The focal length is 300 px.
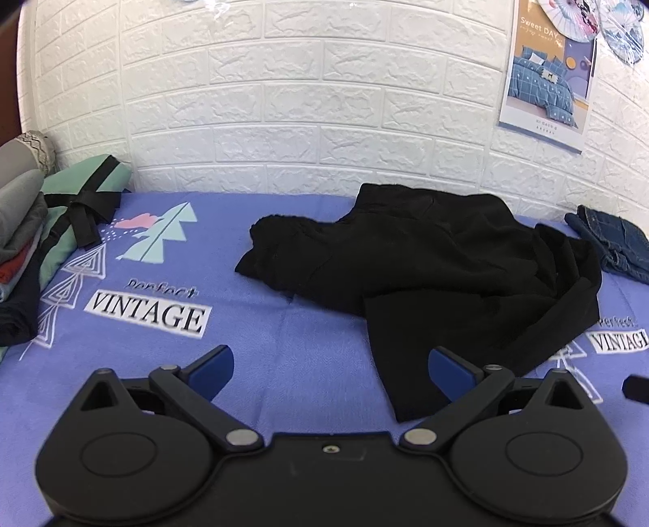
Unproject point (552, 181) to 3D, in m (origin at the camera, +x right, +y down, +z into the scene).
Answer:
(0.442, -0.191, 0.466)

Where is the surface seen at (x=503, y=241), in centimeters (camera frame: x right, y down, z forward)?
(22.0, -4.6, 34.4)

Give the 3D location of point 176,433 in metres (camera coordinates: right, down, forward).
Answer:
(-0.036, 0.036, 0.056)

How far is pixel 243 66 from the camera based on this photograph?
1.292ft

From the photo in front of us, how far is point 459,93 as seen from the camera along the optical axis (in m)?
0.40

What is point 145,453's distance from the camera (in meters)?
0.05

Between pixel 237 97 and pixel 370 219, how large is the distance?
333 mm

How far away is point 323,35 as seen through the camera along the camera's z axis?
14.07 inches

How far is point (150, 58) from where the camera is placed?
365 millimetres

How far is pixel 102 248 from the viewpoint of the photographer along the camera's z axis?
0.36 meters

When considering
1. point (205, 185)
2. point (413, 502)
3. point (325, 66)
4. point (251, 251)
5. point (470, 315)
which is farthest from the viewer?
point (205, 185)

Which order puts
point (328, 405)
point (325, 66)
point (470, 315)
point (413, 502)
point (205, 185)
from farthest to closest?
point (205, 185), point (325, 66), point (470, 315), point (328, 405), point (413, 502)

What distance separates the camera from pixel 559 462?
41 mm

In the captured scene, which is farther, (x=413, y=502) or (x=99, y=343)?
(x=99, y=343)

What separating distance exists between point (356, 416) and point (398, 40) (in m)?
0.50

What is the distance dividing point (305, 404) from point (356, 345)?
7.3cm

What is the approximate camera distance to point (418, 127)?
17.60 inches

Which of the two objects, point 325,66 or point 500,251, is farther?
point 325,66

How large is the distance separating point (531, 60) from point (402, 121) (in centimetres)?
27.5

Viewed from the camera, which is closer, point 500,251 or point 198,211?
point 500,251

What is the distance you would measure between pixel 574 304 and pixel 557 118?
0.37m

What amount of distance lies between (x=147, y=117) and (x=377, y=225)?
19.44 inches

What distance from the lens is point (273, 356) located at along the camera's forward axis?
256 millimetres
